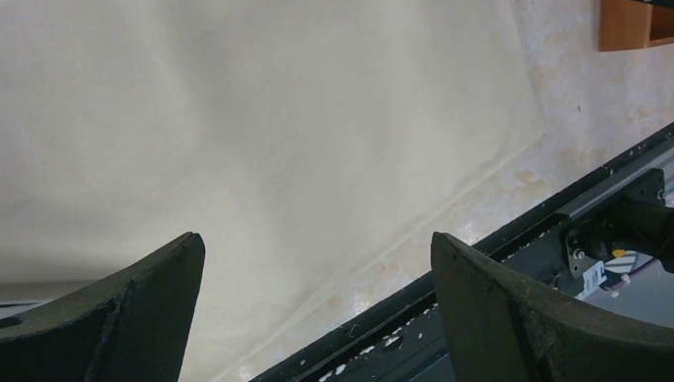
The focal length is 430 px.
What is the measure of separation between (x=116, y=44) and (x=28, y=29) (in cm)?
4.7

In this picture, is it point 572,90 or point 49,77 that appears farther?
point 572,90

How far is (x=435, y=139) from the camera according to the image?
1.315 feet

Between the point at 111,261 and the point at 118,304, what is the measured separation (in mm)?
229

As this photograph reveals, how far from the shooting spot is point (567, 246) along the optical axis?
0.53 m

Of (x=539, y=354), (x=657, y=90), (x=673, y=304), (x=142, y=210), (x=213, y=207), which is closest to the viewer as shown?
(x=539, y=354)

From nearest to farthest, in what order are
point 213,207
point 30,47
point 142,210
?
point 30,47 → point 142,210 → point 213,207

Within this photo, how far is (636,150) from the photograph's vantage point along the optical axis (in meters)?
0.57

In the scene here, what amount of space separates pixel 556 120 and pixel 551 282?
19.6 centimetres

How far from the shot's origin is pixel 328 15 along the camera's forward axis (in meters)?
0.32

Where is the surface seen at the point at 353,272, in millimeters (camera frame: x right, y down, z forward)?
(15, 74, 388)

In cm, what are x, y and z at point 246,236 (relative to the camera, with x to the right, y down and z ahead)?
(-7.1, 3.5, 32.9)

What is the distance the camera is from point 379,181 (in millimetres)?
380

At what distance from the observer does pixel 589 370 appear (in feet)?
0.21

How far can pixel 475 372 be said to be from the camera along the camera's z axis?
11.0cm

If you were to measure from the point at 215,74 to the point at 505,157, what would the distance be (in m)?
0.31

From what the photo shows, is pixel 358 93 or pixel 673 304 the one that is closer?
pixel 358 93

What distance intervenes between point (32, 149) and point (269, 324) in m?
0.22

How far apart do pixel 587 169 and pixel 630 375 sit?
0.54 m

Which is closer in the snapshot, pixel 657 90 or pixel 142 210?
pixel 142 210

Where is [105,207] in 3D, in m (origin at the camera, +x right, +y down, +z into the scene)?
(-0.155, 0.011, 0.275)

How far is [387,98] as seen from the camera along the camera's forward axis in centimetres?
36.5

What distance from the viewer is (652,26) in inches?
19.58
